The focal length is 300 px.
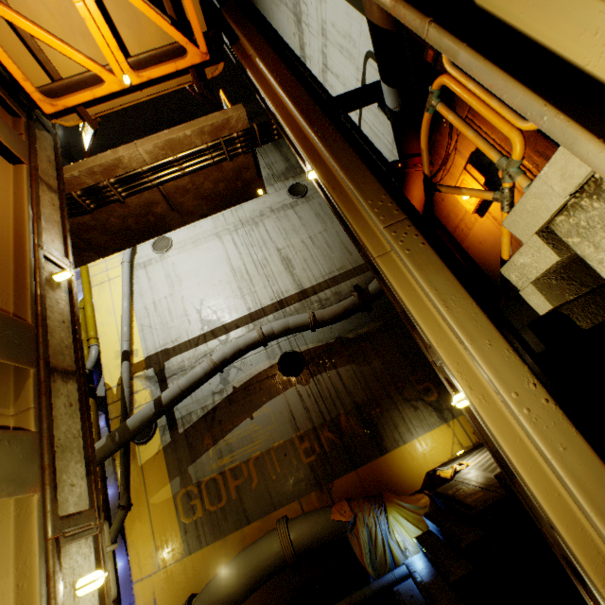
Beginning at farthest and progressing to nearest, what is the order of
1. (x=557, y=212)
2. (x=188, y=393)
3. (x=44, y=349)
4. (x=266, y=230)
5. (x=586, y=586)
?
(x=266, y=230) → (x=188, y=393) → (x=44, y=349) → (x=586, y=586) → (x=557, y=212)

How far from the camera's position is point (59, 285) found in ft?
12.1

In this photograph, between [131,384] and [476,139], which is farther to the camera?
[131,384]

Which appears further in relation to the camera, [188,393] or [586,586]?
[188,393]

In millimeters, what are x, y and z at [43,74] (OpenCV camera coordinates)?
(-3579, -3148, 4172)

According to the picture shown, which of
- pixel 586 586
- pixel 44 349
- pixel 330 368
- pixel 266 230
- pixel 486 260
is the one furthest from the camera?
pixel 266 230

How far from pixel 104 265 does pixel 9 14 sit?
30.4 feet

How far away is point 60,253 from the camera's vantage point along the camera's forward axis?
3.89m

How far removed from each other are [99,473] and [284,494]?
5.22 meters

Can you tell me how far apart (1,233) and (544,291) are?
5.25 meters

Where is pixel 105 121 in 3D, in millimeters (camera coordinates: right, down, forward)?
(-10033, -9215, 15398)

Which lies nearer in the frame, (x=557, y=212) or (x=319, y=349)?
(x=557, y=212)

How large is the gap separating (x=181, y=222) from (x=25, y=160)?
3.00 m

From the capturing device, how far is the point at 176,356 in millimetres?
9648

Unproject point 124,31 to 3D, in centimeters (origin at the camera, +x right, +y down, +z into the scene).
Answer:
(-245, -372, 416)

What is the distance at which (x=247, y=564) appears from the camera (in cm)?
625

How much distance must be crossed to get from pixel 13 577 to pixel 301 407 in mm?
6974

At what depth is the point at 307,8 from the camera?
772cm

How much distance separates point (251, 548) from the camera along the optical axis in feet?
21.2

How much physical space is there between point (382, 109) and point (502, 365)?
6.10 m

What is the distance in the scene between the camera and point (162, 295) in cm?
1067

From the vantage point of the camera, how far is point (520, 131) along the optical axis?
2160 millimetres

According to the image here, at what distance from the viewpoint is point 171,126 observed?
14758 millimetres
